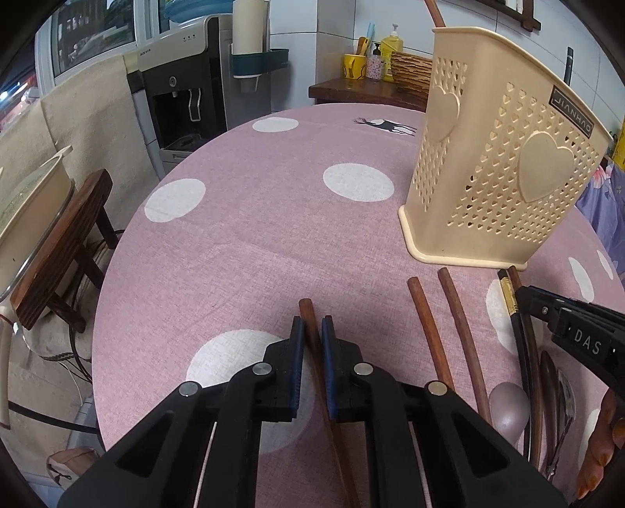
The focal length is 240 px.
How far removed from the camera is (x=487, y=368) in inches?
4.29

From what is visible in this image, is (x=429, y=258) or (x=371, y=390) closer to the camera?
(x=371, y=390)

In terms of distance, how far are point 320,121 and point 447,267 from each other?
29.7 centimetres

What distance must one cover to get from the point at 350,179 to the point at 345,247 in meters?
0.091

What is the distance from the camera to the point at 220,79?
43.8 centimetres

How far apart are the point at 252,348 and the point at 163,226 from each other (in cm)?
13.9

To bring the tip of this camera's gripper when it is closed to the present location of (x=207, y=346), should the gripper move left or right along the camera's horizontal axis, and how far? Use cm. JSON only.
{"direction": "left", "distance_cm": 5.9}

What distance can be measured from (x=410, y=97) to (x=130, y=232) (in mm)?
734

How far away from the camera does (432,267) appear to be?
0.157 m

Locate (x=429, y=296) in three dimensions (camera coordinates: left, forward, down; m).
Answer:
(-0.076, 0.142, 0.022)

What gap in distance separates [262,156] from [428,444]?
0.924 ft

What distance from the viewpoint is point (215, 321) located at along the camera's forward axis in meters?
0.130

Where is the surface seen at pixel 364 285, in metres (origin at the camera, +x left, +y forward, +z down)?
(-0.032, 0.147, 0.014)

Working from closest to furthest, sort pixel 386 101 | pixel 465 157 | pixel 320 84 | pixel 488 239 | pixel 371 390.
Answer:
pixel 371 390 < pixel 465 157 < pixel 488 239 < pixel 386 101 < pixel 320 84

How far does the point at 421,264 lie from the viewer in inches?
6.23

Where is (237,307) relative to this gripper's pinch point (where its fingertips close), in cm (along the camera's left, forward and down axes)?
(4.5, 0.6, -0.8)

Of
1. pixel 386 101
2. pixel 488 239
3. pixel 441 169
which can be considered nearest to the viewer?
pixel 441 169

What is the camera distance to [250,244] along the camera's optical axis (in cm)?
16.7

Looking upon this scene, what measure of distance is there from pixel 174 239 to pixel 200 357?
0.102m

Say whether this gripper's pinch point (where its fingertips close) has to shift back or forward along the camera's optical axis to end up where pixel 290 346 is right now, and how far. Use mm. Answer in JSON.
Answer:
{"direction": "back", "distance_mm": 37}

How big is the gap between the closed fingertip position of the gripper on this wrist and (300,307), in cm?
1.2

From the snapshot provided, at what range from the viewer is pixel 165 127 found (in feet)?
1.952

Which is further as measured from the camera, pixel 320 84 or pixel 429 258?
pixel 320 84

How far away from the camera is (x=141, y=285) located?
0.466 feet

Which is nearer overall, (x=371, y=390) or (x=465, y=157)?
(x=371, y=390)

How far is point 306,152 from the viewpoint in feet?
0.843

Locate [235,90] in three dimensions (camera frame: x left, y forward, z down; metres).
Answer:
(0.211, 0.502, -0.467)
